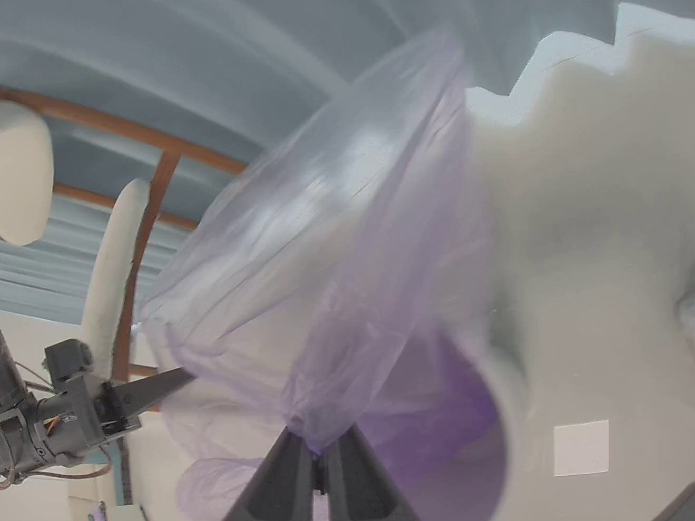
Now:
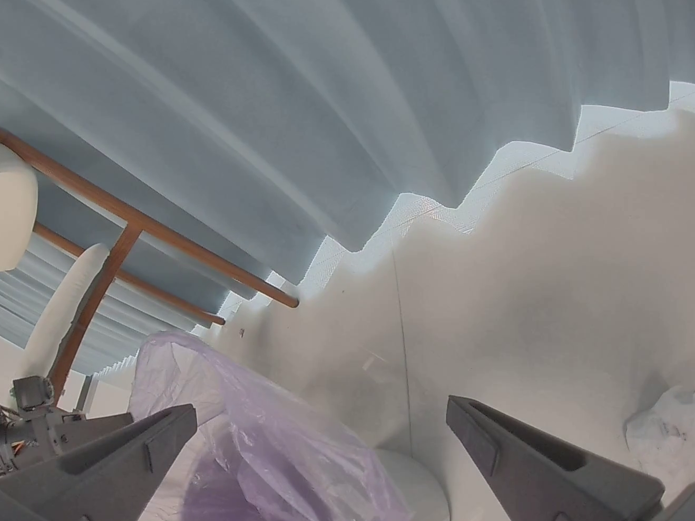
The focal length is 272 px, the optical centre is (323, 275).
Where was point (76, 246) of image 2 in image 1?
[105, 197]
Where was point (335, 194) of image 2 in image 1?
[382, 87]
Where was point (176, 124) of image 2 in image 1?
[199, 34]
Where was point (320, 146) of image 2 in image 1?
[364, 38]
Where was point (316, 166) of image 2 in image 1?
[362, 59]
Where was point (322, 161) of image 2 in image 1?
[368, 53]
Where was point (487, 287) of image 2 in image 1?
[544, 175]
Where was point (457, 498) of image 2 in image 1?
[531, 374]
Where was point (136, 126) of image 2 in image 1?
[156, 44]
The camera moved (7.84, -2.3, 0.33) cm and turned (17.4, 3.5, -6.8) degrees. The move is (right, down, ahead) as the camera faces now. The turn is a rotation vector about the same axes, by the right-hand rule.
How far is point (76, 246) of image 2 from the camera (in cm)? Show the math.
Same point in image 1: (105, 197)
Lens distortion: too large to triangulate
Depth by eye ≈ 54.3 cm
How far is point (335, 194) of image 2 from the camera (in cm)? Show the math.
Same point in image 1: (382, 87)
Lens distortion: too large to triangulate
Depth by eye ≈ 46.6 cm
